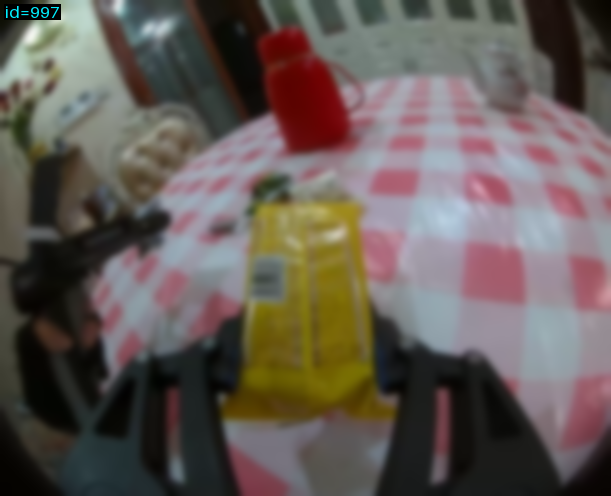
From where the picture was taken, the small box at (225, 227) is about 30cm away.
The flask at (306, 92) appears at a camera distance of 33cm.
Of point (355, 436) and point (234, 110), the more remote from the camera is point (234, 110).
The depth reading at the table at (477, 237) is 17cm.
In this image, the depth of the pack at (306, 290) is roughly 10cm.
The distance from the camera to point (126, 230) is 14cm.
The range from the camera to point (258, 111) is 194cm.
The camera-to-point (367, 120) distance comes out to 44cm.
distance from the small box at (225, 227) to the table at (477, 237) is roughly 29cm
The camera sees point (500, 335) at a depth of 11cm.
